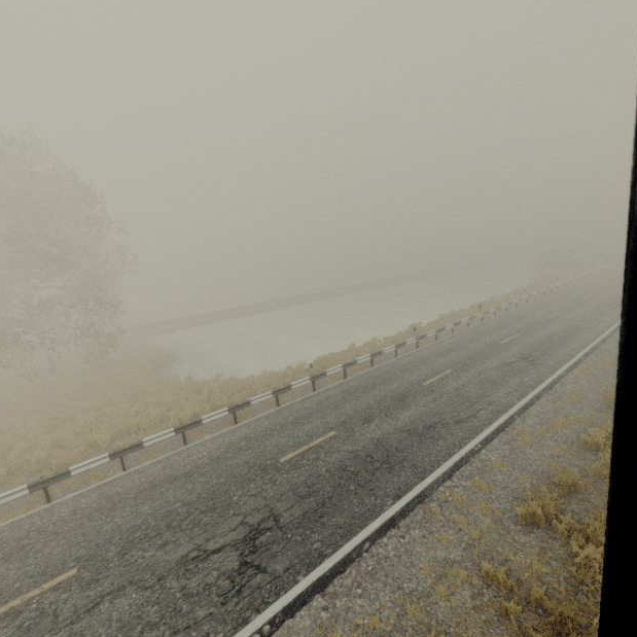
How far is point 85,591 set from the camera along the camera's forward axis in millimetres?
6653

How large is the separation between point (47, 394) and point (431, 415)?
69.6ft

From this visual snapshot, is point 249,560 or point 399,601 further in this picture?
point 249,560

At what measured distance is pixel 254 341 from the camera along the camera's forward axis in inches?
1201

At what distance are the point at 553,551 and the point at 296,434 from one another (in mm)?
7486

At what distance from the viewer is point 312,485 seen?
8.97 metres

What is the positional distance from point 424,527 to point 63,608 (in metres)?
7.46

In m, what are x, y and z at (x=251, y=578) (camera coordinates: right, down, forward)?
(-1.33, 5.19, 6.54)

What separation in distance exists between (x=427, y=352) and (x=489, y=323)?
310 inches

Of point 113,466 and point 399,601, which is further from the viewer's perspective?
point 113,466

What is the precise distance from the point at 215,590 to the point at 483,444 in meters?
8.11

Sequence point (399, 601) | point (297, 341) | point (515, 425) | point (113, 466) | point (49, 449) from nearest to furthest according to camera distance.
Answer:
point (399, 601) → point (515, 425) → point (113, 466) → point (49, 449) → point (297, 341)

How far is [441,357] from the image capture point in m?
17.7

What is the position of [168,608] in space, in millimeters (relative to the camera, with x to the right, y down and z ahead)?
(-2799, 5414, 6137)

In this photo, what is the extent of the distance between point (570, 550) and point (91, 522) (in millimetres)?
11186

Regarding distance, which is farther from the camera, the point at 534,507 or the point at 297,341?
the point at 297,341

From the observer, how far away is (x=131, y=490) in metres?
9.77

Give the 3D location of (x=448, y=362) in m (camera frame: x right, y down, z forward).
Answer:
(6.64, 2.28, 16.82)

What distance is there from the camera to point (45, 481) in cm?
973

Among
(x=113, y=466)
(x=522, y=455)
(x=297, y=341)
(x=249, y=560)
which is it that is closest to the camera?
(x=249, y=560)

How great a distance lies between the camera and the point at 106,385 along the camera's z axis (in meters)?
20.0
